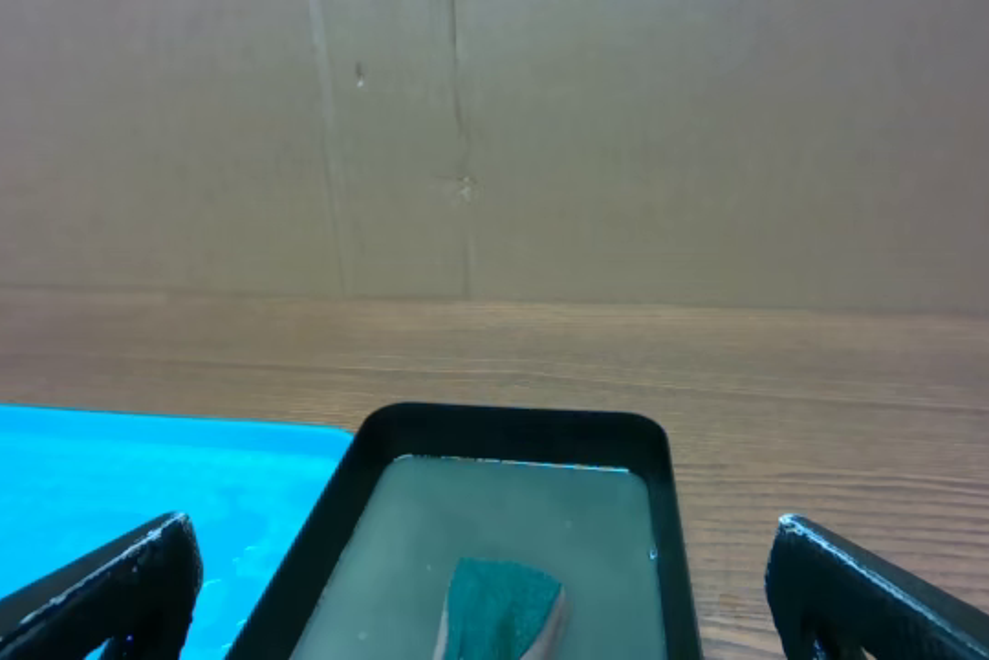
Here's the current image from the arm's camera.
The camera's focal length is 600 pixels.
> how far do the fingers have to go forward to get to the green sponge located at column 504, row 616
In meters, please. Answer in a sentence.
The green sponge located at column 504, row 616 lies ahead of the gripper tips, along the gripper axis, by 0.113 meters.
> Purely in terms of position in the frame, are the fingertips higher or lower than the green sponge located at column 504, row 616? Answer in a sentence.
The fingertips are higher in the frame.
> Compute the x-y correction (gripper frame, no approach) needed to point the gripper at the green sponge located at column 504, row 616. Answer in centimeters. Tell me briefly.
It's 1.0 centimeters right and 15.3 centimeters down.
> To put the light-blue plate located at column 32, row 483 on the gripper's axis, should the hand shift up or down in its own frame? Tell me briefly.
It's down in the gripper's frame.
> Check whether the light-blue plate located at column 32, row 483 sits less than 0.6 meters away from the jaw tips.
yes
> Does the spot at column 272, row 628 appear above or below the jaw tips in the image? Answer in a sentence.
In the image, the spot at column 272, row 628 is below the jaw tips.
